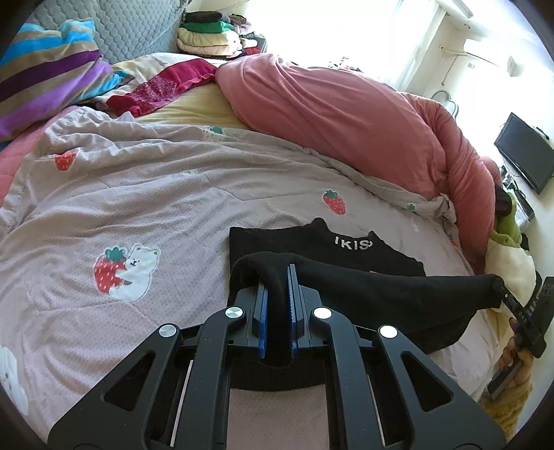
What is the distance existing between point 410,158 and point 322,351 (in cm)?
59.2

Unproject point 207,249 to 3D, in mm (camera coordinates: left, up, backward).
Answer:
(95, -39, -280)

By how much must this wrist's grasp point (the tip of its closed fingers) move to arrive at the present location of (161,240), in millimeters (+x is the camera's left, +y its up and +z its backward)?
(161, 8, -137)

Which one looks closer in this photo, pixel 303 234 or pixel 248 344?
pixel 248 344

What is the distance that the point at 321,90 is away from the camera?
46.6 cm

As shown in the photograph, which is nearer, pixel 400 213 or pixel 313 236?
pixel 313 236

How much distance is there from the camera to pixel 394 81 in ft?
7.05

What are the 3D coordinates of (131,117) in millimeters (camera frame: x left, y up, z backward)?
(344, 246, -373)

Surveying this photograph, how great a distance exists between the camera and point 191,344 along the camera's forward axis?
0.06 metres

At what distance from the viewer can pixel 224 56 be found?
1.29 metres

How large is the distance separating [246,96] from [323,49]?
8.284ft

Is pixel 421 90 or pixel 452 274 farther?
pixel 421 90

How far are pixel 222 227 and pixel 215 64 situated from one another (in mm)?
990

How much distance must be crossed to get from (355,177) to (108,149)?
57.3 centimetres

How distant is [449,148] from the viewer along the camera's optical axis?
0.50 metres

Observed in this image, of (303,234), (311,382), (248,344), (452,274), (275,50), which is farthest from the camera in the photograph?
(275,50)

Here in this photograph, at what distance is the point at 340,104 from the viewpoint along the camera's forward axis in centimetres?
45.8

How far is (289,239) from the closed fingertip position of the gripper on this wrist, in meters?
0.20

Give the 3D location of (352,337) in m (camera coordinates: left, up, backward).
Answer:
(-0.027, -0.041, -0.064)

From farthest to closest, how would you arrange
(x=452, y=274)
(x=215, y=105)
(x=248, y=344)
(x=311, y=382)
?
(x=215, y=105)
(x=452, y=274)
(x=311, y=382)
(x=248, y=344)

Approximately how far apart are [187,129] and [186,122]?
104 millimetres

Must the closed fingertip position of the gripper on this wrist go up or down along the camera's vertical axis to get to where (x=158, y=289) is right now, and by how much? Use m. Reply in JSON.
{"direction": "down", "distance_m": 0.048}

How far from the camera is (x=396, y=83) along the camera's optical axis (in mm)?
2161

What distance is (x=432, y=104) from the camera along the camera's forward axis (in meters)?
0.50

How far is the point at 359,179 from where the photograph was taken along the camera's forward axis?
20.84 inches

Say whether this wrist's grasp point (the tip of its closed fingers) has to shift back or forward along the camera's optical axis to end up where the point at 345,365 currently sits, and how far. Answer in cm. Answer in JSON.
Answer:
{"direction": "back", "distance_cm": 7.9}

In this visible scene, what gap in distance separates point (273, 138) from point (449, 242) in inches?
25.69
